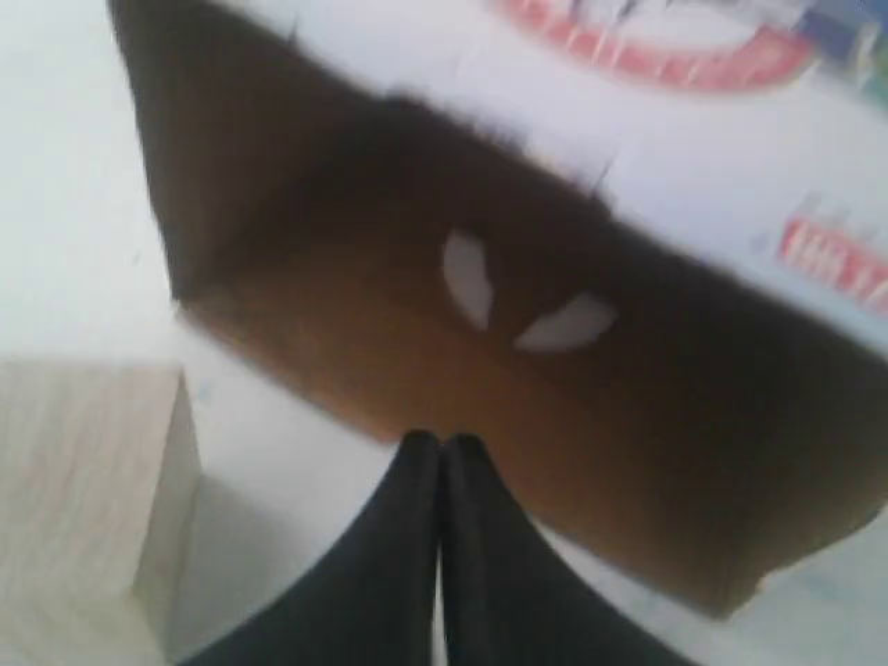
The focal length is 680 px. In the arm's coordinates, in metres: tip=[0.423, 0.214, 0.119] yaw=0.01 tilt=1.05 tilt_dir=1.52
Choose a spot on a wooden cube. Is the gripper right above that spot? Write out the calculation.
Wooden cube: pixel (100, 464)
Where the gripper would land: (390, 655)
Offset right in the image ~ -0.079 m
Offset up in the image ~ 0.028 m
Image right, in the arm's axes = (cos(yaw), sin(yaw)) = (cos(0.01), sin(0.01)) = (1.000, 0.010)
Image up, in the arm's axes = (-sin(yaw), cos(yaw)) = (-0.010, 1.000)
Move = offset right * image right + offset up * image up = -0.079 * (1.000, 0.010) + 0.028 * (-0.010, 1.000) = (-0.079, 0.027) m
New position = tip + move = (0.423, 0.214) + (-0.079, 0.027) = (0.344, 0.241) m
Distance to move = sqrt((-0.079)**2 + 0.027**2) = 0.083 m
Lined up (within 0.02 m)? 0.083 >= 0.02, so no
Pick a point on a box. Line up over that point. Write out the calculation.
Box: pixel (375, 243)
Where the gripper would land: (390, 655)
Offset right in the image ~ -0.015 m
Offset up in the image ~ 0.173 m
Image right, in the arm's axes = (cos(yaw), sin(yaw)) = (cos(0.01), sin(0.01)) = (1.000, 0.010)
Image up, in the arm's axes = (-sin(yaw), cos(yaw)) = (-0.010, 1.000)
Move = offset right * image right + offset up * image up = -0.015 * (1.000, 0.010) + 0.173 * (-0.010, 1.000) = (-0.017, 0.173) m
New position = tip + move = (0.423, 0.214) + (-0.017, 0.173) = (0.406, 0.387) m
Distance to move = sqrt((-0.017)**2 + 0.173**2) = 0.174 m
Lined up already (within 0.02 m)? 0.174 >= 0.02, so no
